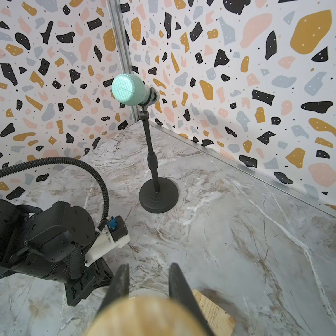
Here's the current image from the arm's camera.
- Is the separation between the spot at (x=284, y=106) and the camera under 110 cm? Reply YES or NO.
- YES
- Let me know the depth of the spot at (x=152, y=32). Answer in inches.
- 23.8 in
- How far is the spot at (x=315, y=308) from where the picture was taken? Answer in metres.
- 0.366 m
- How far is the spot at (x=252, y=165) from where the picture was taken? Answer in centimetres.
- 62.3 cm
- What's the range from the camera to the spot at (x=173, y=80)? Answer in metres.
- 0.658 m
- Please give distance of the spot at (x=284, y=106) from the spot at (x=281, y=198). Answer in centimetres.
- 21.5 cm
